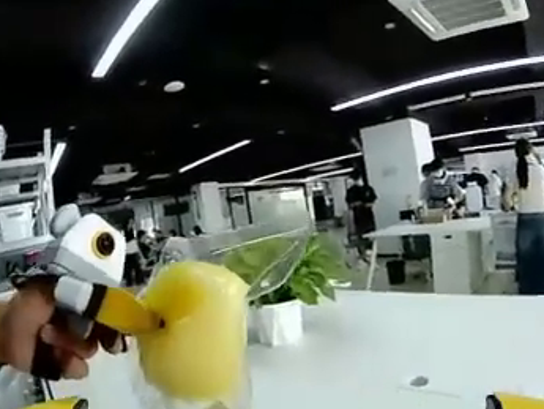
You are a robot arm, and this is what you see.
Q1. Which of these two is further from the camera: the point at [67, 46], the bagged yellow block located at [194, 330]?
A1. point at [67, 46]

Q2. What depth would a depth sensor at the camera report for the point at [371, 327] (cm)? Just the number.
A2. 87

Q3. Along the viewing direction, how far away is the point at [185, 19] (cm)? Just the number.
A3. 242

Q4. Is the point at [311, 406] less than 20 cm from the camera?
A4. no

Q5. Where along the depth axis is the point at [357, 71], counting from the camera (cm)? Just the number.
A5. 361

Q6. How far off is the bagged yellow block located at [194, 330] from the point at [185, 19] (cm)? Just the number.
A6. 287

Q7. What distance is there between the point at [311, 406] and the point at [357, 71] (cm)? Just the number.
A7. 376

